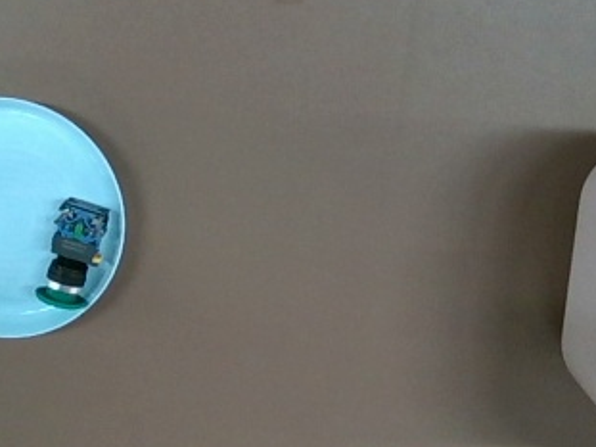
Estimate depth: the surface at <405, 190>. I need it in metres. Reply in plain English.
Roughly 0.572 m.
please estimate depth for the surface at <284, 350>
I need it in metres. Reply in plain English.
Looks like 0.592 m.
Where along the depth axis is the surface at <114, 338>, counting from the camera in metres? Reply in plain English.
Somewhere near 0.579 m.
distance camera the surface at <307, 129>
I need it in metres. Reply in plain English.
It's 0.557 m away.
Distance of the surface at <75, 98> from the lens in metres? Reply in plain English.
Depth: 0.538 m.
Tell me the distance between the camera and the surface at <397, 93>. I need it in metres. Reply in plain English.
About 0.557 m from the camera.
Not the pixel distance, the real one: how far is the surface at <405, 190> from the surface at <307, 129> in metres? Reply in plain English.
Straight line: 0.087 m.
